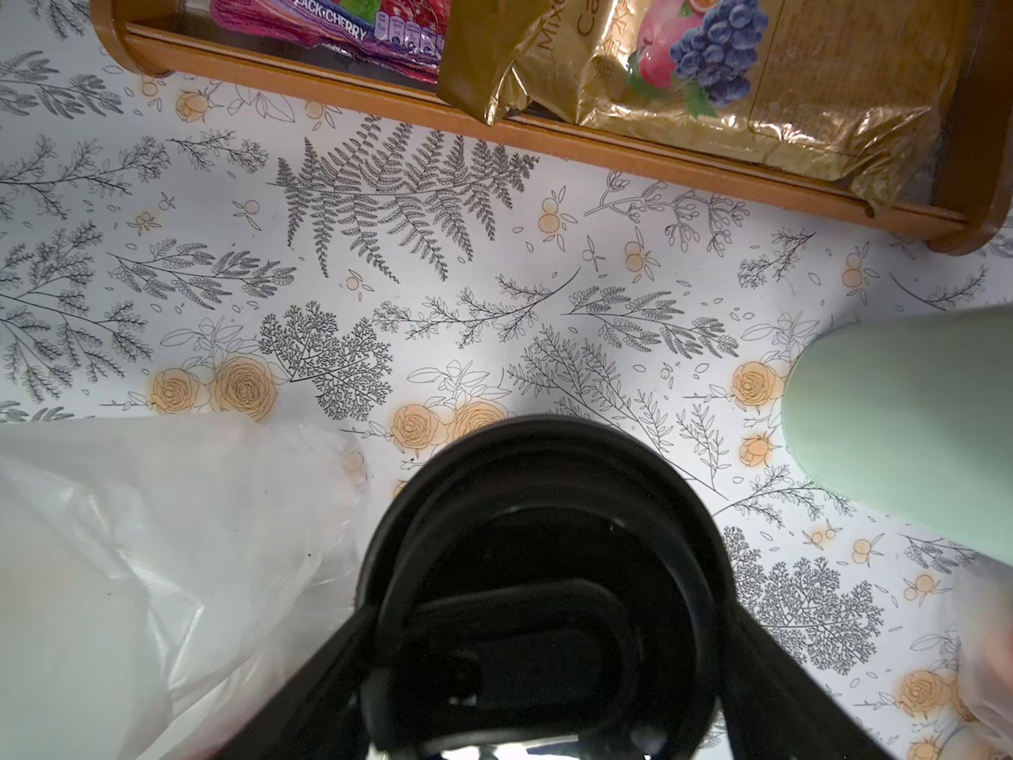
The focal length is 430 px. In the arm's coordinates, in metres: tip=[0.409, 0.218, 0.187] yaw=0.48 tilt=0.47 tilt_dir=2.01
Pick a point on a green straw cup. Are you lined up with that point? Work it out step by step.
Green straw cup: at (950, 418)
Spot straight below the gripper: (546, 626)
Offset right in the picture: about 0.155 m
Offset up in the picture: about 0.040 m
Picture right, in the arm's axes = (cos(yaw), sin(yaw)) = (cos(0.48), sin(0.48)) = (0.887, 0.462)
Picture up, in the arm's axes = (-sin(yaw), cos(yaw)) = (-0.462, 0.887)
Move = offset right * picture right + offset up * picture up = 0.155 * (0.887, 0.462) + 0.040 * (-0.462, 0.887) = (0.119, 0.107) m
Goal = tip + move = (0.409, 0.218) + (0.119, 0.107) = (0.528, 0.325) m
Distance to move = sqrt(0.119^2 + 0.107^2) = 0.160 m
Lined up (within 0.02 m)? 0.160 >= 0.02, so no
